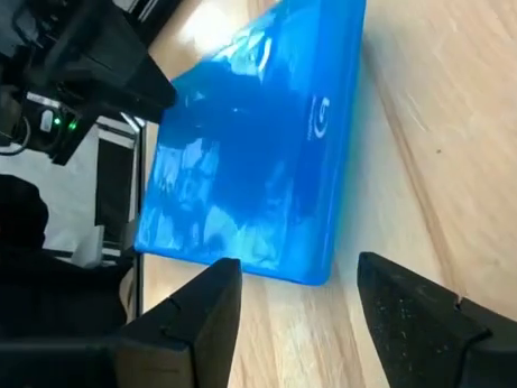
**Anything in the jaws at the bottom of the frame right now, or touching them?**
No, the jaws are open and empty.

**Lateral offset, tool tip to the blue case at (x=254, y=168) in inches?**
0.7 in to the left.

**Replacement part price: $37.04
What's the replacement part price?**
$37.04

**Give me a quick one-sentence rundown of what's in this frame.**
A shiny blue plastic case-like object lies on a light wood surface, with black gripper fingers at the bottom and more dark robotic hardware at the left.

